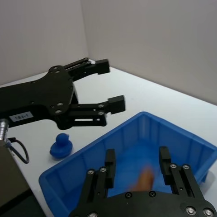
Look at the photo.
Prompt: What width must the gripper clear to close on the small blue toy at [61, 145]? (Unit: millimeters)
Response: 41 mm

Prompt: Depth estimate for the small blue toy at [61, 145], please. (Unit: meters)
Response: The depth is 0.383 m.

